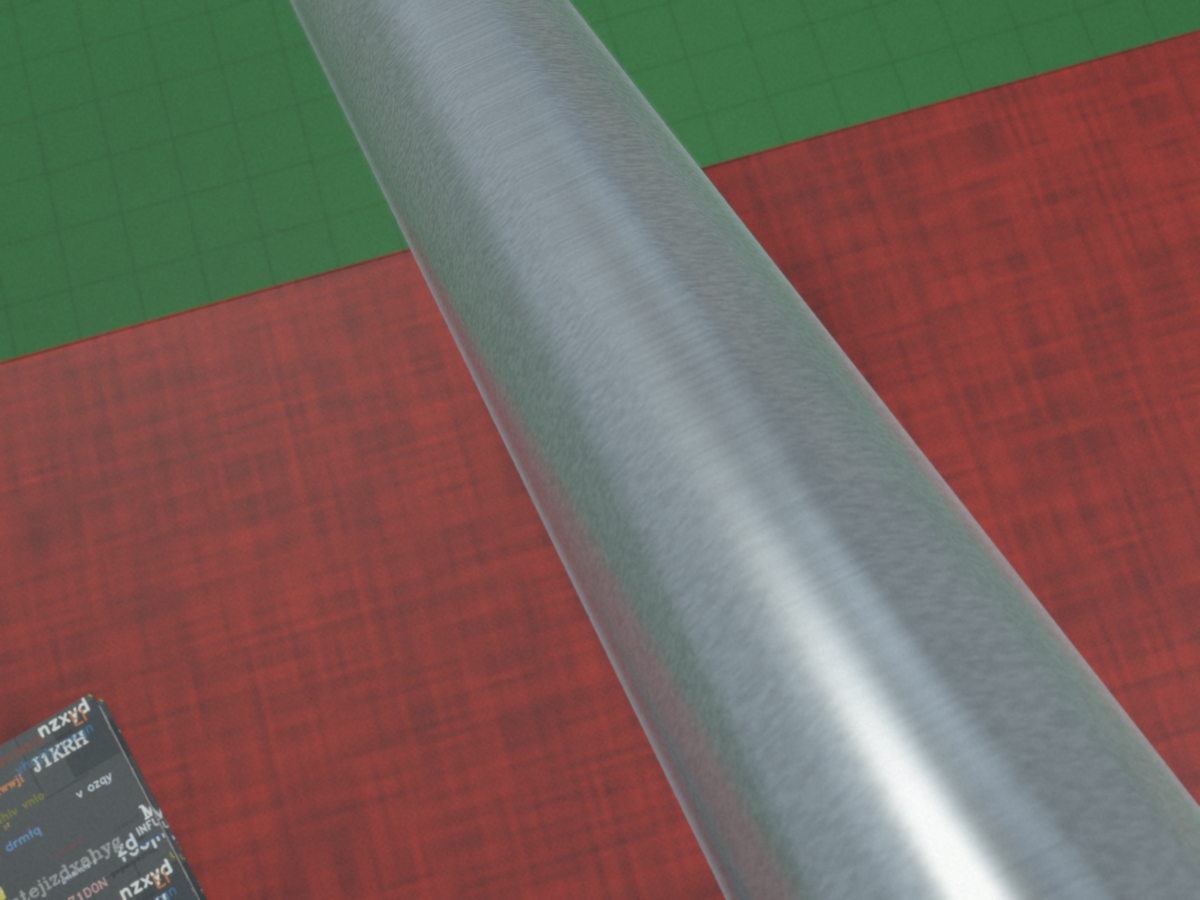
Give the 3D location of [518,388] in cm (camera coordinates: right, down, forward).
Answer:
(-1.0, -0.8, 22.0)

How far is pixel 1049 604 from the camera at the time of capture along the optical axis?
48.9cm

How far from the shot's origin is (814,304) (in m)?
0.517

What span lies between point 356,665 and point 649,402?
1.021ft

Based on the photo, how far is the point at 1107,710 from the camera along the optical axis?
16.4cm

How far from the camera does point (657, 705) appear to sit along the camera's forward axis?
18.2cm

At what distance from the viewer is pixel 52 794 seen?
476mm

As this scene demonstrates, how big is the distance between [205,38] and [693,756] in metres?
1.202

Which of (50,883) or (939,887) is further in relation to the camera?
(50,883)

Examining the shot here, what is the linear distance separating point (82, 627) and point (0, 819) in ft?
0.191

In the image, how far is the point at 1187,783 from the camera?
474mm

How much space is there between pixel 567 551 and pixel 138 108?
45.19 inches

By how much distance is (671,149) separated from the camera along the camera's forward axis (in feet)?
0.809

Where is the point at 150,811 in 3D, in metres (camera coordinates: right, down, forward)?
(-0.123, 0.099, 0.473)

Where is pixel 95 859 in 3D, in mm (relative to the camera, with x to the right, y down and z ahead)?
(-138, 112, 470)

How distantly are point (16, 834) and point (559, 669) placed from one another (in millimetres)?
156

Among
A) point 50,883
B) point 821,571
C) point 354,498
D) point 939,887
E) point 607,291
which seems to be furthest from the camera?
point 354,498

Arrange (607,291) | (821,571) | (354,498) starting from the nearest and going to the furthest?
(821,571), (607,291), (354,498)

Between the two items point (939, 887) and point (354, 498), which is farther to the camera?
point (354, 498)

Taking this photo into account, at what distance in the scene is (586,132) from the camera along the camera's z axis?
0.793 ft

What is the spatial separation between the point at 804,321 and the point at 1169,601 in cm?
31.2

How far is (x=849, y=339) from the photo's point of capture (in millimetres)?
513

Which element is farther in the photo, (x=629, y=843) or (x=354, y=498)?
(x=354, y=498)
